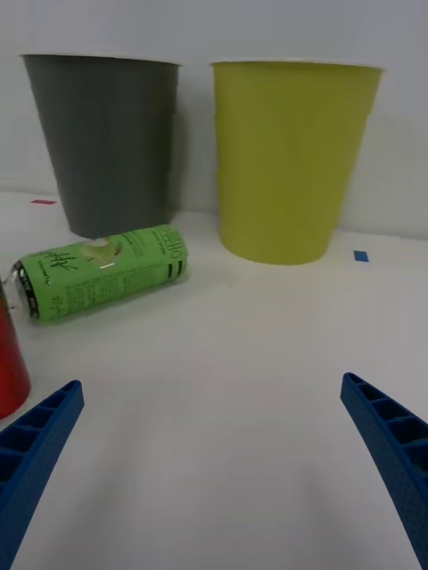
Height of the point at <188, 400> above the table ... 0.0 cm.
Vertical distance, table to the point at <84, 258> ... 5.9 cm.
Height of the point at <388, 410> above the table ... 10.3 cm.
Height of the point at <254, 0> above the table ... 30.7 cm.
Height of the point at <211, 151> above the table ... 10.7 cm.
